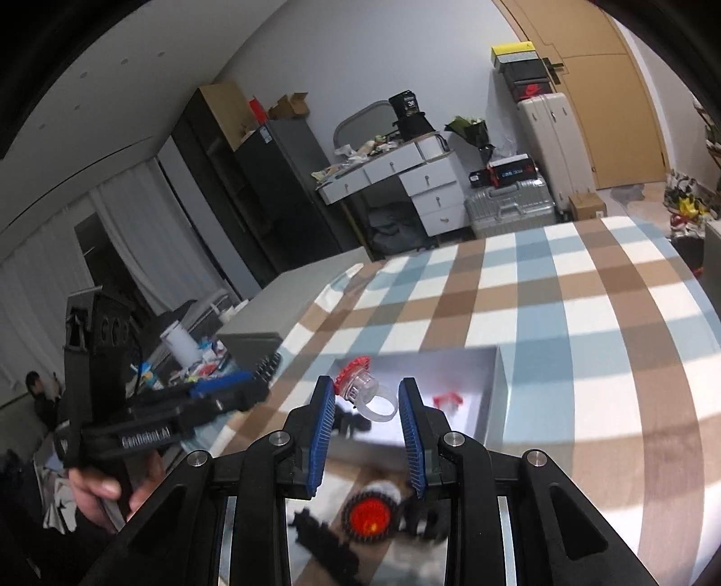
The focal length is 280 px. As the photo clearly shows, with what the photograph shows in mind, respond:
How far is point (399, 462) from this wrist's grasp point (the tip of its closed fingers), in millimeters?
110

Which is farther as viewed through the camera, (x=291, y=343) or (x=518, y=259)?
(x=291, y=343)

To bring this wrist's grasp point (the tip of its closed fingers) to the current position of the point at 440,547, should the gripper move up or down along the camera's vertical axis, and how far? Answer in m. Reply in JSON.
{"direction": "down", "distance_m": 0.135}

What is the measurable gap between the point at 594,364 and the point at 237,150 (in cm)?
252.6

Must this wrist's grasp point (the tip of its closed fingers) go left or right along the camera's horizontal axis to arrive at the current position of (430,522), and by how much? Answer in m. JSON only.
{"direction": "right", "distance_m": 0.042}

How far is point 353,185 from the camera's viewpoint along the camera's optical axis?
174.0cm

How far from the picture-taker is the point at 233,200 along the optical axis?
231.0 centimetres

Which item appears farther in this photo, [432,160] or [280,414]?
[432,160]

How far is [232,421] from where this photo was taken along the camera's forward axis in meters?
0.41

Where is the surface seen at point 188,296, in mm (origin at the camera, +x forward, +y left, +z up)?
(2819, 2140, 194)

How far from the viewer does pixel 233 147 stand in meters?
1.90

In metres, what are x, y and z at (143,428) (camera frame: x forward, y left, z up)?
(0.103, 0.121, -0.062)

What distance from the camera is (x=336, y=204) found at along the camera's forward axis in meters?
2.08

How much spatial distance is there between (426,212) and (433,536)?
176.3cm

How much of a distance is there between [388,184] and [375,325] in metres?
1.88

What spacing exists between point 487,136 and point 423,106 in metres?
0.53

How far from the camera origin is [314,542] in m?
0.18

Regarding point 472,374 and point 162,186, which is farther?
point 162,186

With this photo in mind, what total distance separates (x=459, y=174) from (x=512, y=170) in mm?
475

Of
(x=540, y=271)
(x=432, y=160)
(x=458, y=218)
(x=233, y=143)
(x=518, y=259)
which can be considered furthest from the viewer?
(x=233, y=143)

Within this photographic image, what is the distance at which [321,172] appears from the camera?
6.372 ft

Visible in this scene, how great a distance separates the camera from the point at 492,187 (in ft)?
3.98

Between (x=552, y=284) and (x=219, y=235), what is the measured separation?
311.3cm

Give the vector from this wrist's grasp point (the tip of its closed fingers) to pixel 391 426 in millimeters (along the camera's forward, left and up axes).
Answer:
(139, -23, -80)

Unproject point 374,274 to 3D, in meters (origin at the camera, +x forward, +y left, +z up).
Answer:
(0.634, -0.014, 0.088)

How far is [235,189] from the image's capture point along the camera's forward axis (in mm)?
2234

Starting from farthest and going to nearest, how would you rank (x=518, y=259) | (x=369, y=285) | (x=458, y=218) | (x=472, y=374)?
(x=458, y=218), (x=369, y=285), (x=518, y=259), (x=472, y=374)
